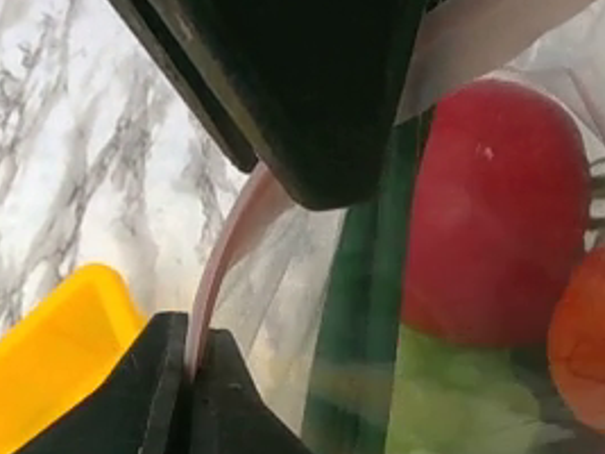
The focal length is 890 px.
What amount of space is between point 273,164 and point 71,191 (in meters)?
0.496

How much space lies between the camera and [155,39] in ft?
0.370

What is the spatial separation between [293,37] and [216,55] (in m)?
0.010

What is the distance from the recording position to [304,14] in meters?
0.106

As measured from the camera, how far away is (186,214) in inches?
20.80

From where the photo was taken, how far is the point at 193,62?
0.109 meters

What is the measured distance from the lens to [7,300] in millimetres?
577

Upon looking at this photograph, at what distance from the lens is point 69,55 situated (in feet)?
2.153

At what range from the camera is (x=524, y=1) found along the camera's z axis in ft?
0.456

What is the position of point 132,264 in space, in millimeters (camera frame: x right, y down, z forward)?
(-104, 23, 534)

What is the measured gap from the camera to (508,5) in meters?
0.138

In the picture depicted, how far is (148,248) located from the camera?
0.533m

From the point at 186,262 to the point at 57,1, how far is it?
0.298 metres

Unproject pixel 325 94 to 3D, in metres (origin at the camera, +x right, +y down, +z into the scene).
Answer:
(0.003, -0.017, 0.114)

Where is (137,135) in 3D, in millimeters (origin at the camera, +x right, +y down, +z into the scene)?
(-109, -60, 580)
